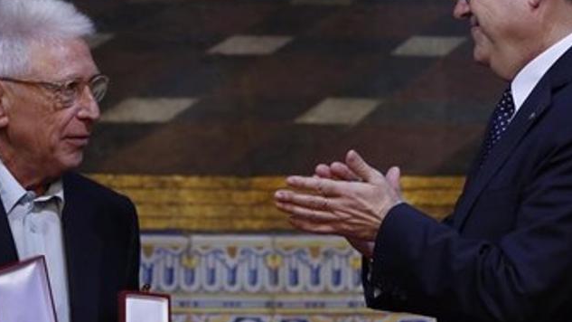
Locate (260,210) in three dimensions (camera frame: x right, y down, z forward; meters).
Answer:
(-0.07, 0.15, 11.21)

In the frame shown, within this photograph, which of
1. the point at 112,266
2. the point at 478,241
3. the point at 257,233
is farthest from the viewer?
the point at 257,233

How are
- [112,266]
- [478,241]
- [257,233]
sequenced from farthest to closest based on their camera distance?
[257,233], [112,266], [478,241]

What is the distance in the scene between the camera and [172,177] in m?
11.3

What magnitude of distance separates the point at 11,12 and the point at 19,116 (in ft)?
0.77

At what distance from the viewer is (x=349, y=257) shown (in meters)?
11.2

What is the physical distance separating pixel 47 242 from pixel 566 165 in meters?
1.54

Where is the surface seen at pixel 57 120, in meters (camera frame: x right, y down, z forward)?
(-0.48, -0.08, 7.90)

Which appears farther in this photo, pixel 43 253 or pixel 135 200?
pixel 135 200

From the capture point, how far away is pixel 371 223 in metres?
7.09

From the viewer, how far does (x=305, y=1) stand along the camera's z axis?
37.4 ft

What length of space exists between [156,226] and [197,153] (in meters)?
0.25

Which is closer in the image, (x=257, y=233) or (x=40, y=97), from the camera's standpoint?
(x=40, y=97)

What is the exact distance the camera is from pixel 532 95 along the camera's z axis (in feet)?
23.4

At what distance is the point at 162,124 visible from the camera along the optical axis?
11.3 metres

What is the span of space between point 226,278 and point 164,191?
33 centimetres

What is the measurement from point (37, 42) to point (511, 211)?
1390 millimetres

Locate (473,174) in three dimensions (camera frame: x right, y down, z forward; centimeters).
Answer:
(36, 3, 733)

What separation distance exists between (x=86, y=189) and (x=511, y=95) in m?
1.31

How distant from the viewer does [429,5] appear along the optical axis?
37.3 feet

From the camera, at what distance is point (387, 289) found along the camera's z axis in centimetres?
717

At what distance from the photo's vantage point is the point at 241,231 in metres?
11.2

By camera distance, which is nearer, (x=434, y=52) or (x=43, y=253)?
(x=43, y=253)
